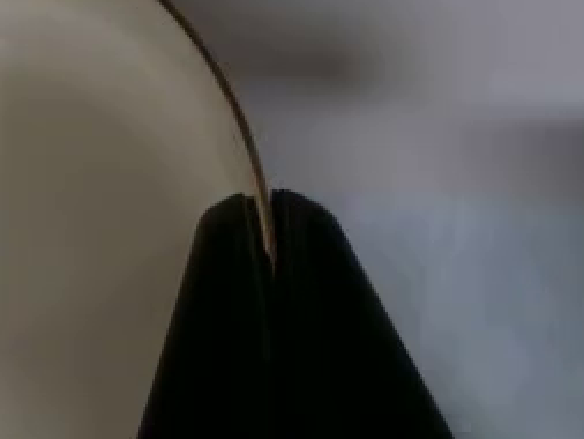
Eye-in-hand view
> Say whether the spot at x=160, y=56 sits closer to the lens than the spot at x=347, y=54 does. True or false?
true
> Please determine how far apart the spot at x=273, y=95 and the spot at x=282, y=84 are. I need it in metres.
Estimated: 0.005 meters.
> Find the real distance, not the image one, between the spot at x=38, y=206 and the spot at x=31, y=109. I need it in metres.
It's about 0.021 meters.
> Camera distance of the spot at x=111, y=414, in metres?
That's 0.154 meters.
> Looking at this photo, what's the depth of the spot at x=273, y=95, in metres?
About 0.254 meters from the camera.
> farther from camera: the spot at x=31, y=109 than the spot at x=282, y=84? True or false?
false
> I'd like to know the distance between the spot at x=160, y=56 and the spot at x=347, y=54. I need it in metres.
It's about 0.112 meters.
